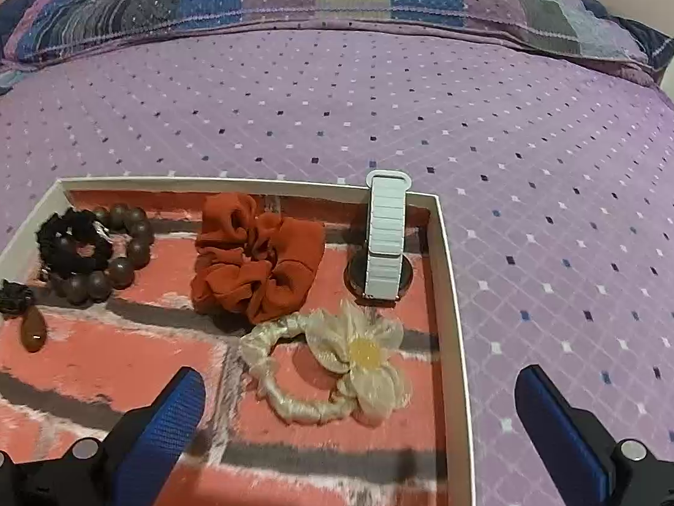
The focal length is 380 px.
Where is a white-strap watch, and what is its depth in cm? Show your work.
Pixel: (385, 248)
Endpoints: (385, 298), (388, 170)
Size in pixels = √((388 - 385)² + (298 - 170)²) = 128 px
True size ≈ 8.2 cm
Distance from the camera = focal length · true size / size in pixels = 380 · 8.2 / 128 = 24.3 cm
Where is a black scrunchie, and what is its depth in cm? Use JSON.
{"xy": [69, 238], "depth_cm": 23.1}
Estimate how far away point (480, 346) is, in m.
0.224
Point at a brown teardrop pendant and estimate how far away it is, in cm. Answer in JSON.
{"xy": [33, 331], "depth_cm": 18.9}
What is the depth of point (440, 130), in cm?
39.8
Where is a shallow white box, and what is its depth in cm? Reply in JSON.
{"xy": [454, 340], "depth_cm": 19.6}
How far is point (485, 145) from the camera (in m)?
0.385
